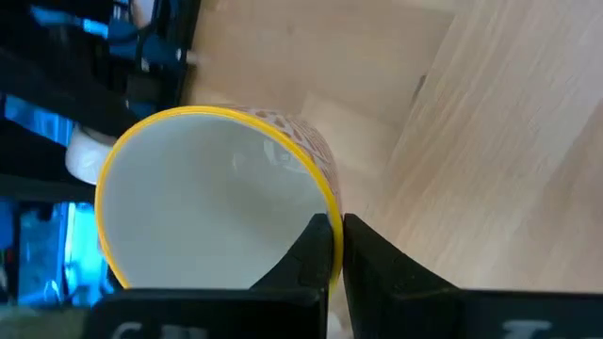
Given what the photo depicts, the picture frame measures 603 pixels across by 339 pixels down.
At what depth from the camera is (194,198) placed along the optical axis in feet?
0.449

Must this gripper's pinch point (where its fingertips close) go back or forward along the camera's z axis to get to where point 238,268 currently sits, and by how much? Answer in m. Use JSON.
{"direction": "forward", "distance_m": 0.025}

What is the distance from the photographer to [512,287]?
0.588 feet

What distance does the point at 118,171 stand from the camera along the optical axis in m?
0.104

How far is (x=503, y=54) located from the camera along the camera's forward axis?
0.168 metres

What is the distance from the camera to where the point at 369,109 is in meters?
0.272

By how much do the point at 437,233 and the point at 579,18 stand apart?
13.5cm

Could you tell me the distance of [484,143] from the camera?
178 millimetres

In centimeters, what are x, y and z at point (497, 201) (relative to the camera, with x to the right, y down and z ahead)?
(11.5, 1.7, 17.9)

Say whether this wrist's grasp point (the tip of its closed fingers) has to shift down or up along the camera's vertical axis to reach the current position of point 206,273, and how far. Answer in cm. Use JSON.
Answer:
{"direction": "down", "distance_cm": 2.2}

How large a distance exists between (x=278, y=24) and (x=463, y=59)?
8.47 inches

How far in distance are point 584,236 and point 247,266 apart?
173mm

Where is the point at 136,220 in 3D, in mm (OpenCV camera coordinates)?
(-63, 18, 114)

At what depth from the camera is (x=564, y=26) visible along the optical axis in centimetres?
15.2

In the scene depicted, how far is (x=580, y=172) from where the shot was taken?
0.506 ft

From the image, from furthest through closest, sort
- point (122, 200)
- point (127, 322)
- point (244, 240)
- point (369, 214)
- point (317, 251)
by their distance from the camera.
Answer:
point (369, 214)
point (244, 240)
point (122, 200)
point (317, 251)
point (127, 322)

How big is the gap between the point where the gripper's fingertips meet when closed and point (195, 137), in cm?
6.6

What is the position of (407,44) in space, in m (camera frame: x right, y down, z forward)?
(0.085, -0.105, 0.248)

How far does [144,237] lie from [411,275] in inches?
3.88

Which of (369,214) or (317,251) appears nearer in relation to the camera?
(317,251)

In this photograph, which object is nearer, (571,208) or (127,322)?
(127,322)

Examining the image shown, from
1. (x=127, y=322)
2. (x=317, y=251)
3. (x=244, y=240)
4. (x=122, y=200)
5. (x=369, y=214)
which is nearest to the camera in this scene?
(x=127, y=322)

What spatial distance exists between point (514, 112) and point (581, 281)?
0.096 meters

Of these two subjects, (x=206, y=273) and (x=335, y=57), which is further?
(x=335, y=57)

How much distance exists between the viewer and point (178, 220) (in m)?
0.129

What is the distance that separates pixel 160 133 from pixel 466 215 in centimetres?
17.7

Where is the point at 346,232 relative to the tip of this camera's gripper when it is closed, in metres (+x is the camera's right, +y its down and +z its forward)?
(0.002, -0.001, -0.018)
